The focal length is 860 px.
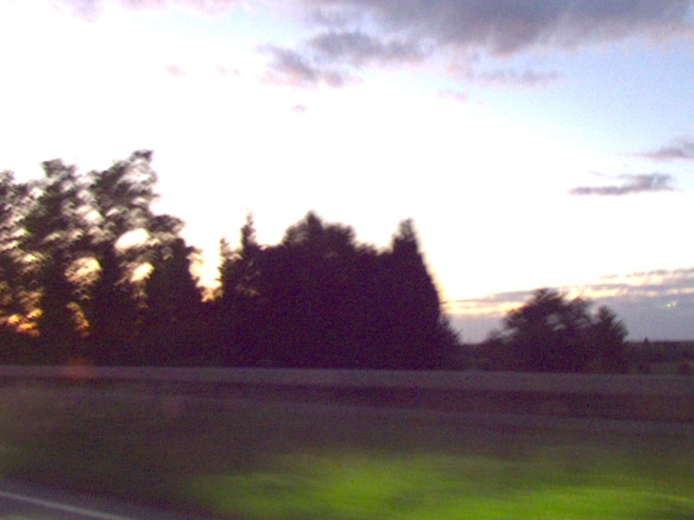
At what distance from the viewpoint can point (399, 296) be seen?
110 ft

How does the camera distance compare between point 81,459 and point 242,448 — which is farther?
point 81,459

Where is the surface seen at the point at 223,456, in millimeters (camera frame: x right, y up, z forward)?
(-1206, -1853, 8226)

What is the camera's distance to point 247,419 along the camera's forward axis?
10.1 metres

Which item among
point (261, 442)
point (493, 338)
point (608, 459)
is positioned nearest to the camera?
point (608, 459)

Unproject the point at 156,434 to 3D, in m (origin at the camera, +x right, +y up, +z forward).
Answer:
(-2.18, -1.94, 9.74)

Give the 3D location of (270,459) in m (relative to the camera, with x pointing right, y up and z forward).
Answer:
(-0.77, -1.92, 8.44)

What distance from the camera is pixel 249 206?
42.3 meters

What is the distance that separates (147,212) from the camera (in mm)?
39766

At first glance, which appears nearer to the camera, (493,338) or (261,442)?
(261,442)

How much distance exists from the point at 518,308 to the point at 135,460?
187 feet

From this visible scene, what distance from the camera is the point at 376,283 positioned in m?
35.7

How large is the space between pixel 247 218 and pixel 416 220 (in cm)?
1032

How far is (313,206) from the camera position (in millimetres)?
38893

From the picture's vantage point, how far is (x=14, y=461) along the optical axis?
9831mm

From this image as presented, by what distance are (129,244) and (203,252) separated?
3201 millimetres

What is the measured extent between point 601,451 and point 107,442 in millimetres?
5778

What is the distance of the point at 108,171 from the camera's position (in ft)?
127

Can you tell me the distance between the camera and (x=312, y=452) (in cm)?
825

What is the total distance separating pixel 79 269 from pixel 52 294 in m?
1.62

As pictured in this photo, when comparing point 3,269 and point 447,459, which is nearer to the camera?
point 447,459

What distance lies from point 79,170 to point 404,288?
48.5ft

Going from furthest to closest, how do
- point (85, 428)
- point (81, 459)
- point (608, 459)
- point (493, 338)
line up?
point (493, 338) → point (85, 428) → point (81, 459) → point (608, 459)
